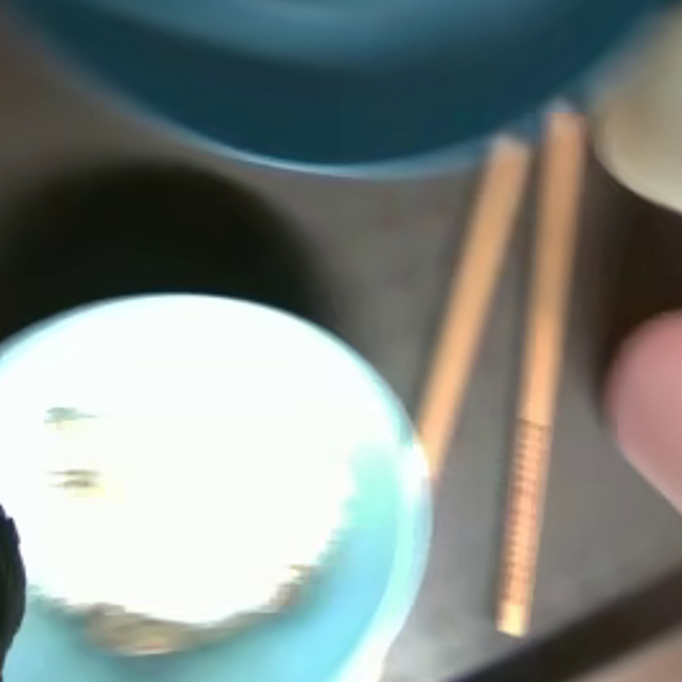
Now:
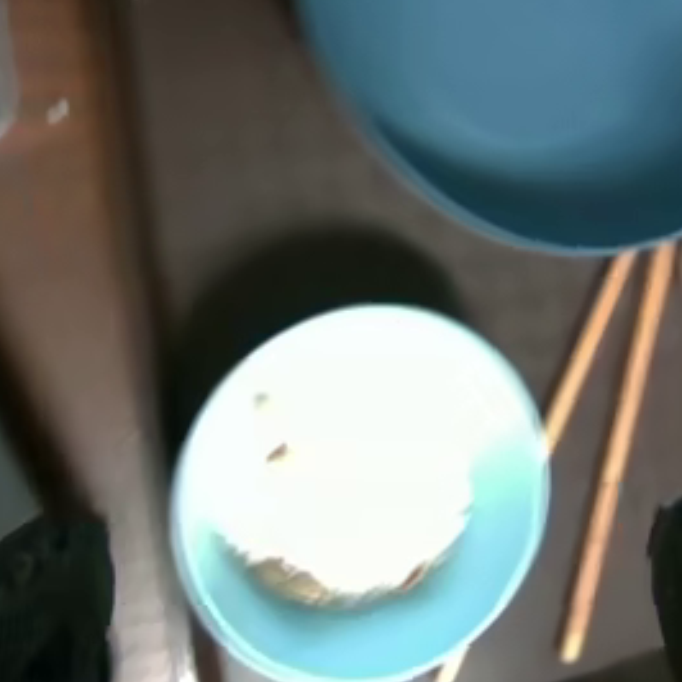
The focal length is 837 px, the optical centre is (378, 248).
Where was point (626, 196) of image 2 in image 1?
[493, 61]
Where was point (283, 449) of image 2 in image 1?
[88, 479]
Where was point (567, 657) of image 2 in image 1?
[510, 630]
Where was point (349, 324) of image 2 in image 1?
[108, 318]
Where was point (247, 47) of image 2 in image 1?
out of view
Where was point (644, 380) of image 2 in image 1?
[564, 289]
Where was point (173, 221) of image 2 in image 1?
out of view
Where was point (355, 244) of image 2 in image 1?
[136, 191]
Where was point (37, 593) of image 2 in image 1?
on the gripper
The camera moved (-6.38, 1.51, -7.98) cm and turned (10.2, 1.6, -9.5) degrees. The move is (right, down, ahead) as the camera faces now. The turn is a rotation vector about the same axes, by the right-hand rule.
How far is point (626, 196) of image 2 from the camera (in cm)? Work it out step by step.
In image 1: (493, 61)
Lens distortion: small
With the camera's turn undone = (493, 61) rotated by (-10.2, -1.6, 9.5) degrees = (483, 232)
Disparity in x = 483 − 626 = -143 px
Pixels from centre = 483 − 378 = 105 px
Depth = (focal length × move right − pixels from centre × move ahead) ÷ disparity = (837 × (-6.38) − 105 × (-7.98)) ÷ (-143) = (-5340.06 − (-837.9)) ÷ (-143) = -4502.16 ÷ (-143) = 31.5 cm
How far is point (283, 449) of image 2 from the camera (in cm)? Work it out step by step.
In image 1: (88, 479)
Lens distortion: small
With the camera's turn undone = (88, 479) rotated by (-10.2, -1.6, 9.5) degrees = (-8, 594)
Disparity in x = -8 − 283 = -291 px
Pixels from centre = -8 − 378 = -386 px
Depth = (focal length × move right − pixels from centre × move ahead) ÷ disparity = (837 × (-6.38) − (-386) × (-7.98)) ÷ (-291) = (-5340.06 − 3080.28) ÷ (-291) = -8420.34 ÷ (-291) = 28.9 cm
